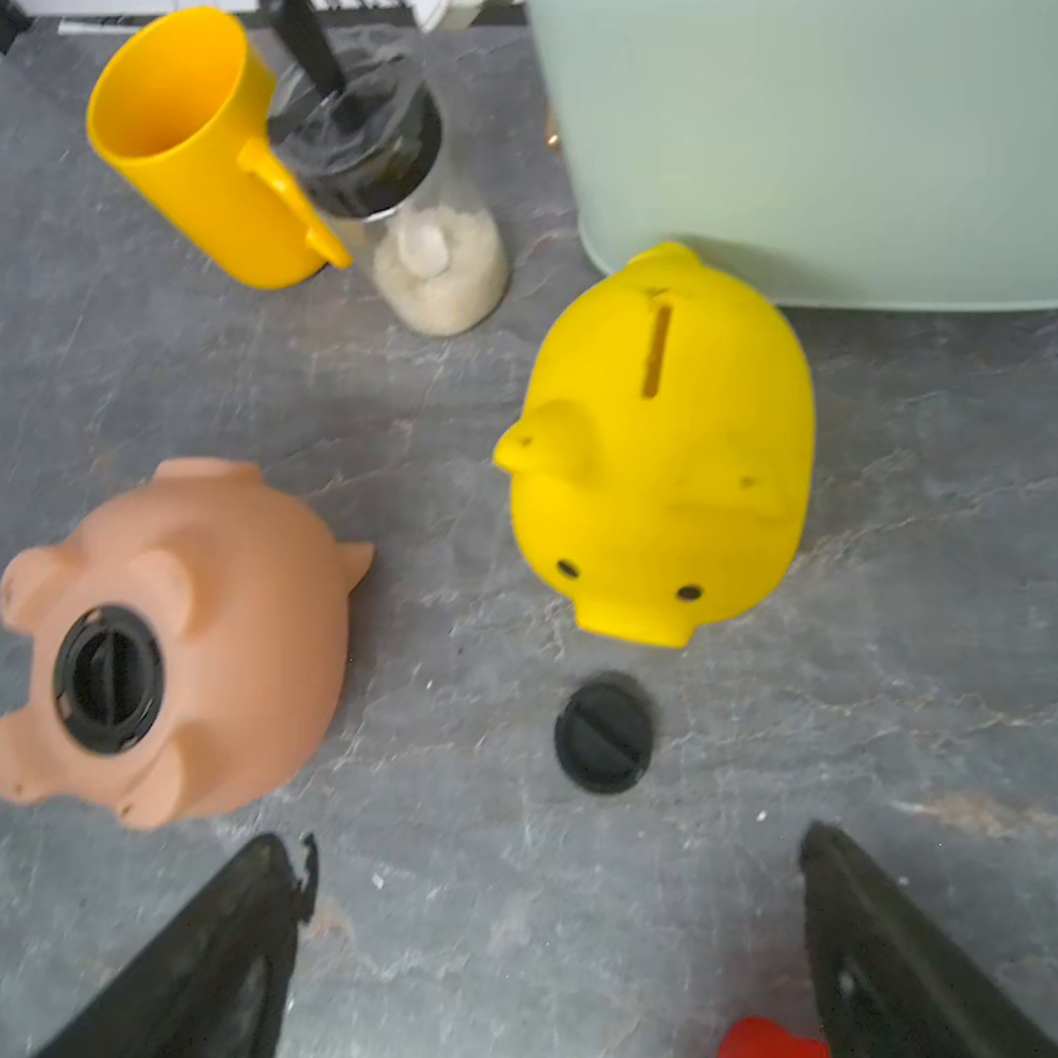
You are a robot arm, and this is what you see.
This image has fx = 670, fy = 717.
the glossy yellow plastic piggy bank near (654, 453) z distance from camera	17.8 centimetres
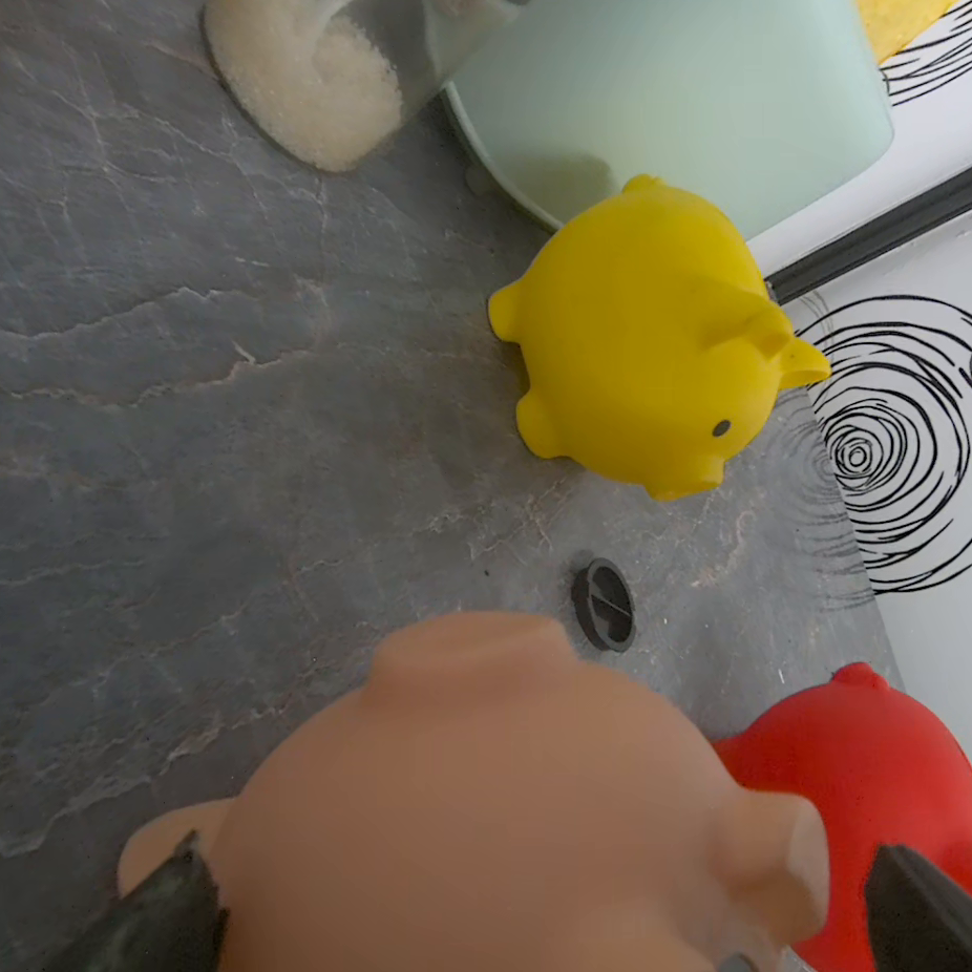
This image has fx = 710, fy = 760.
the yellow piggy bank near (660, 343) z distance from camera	25.4 centimetres
